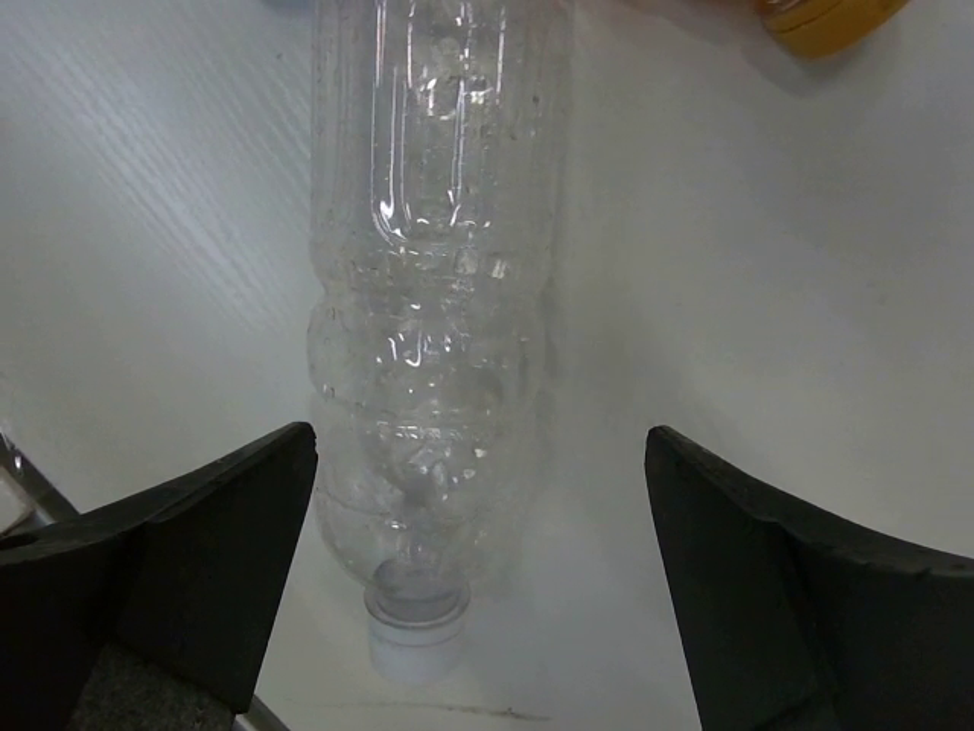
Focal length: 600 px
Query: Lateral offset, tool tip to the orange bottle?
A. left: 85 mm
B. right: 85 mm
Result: B. right: 85 mm
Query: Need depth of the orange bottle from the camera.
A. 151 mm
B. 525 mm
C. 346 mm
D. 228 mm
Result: A. 151 mm
